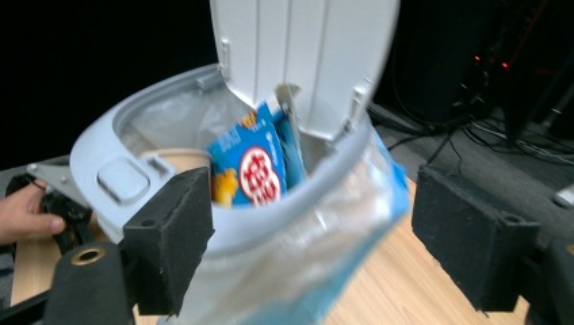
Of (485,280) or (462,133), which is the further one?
(462,133)

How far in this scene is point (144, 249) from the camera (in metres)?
0.065

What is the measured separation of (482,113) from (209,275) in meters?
2.120

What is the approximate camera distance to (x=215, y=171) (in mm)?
285

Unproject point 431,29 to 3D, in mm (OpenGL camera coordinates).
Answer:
(713, 657, -1441)

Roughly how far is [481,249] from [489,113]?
220.1cm

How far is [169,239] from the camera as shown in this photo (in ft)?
0.221

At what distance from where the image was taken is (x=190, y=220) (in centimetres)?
8.0

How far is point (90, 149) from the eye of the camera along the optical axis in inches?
7.79

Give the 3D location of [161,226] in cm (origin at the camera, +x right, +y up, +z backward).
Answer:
(-2.8, -1.4, -6.5)

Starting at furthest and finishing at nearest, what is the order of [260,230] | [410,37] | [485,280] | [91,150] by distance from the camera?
1. [410,37]
2. [91,150]
3. [260,230]
4. [485,280]

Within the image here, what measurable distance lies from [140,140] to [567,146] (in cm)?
218.1

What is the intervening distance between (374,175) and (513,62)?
2.073 meters

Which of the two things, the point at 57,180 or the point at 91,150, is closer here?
the point at 91,150

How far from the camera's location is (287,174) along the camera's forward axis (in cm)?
23.9

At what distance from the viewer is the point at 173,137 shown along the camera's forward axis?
285 millimetres

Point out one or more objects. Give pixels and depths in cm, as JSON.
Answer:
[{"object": "bin", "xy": [203, 136], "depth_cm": 30.4}, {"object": "snack bag", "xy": [247, 165], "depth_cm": 25.2}]

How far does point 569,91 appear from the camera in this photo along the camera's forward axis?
5.380 feet
